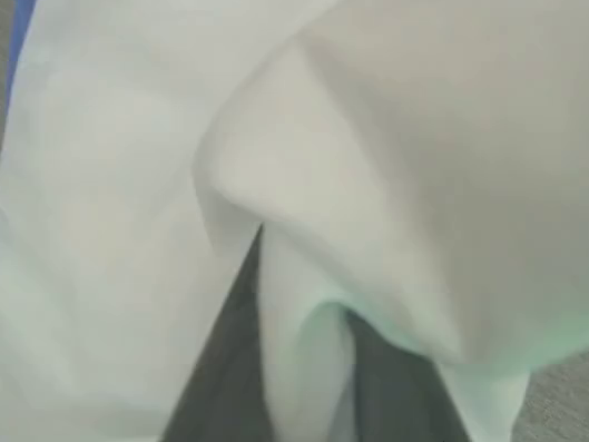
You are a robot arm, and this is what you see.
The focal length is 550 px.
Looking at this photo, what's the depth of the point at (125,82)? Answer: 0.160 metres
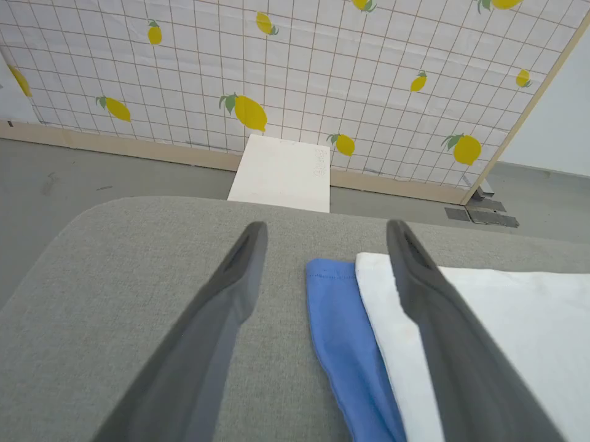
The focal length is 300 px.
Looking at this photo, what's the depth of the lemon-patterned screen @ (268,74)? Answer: 0.696 metres
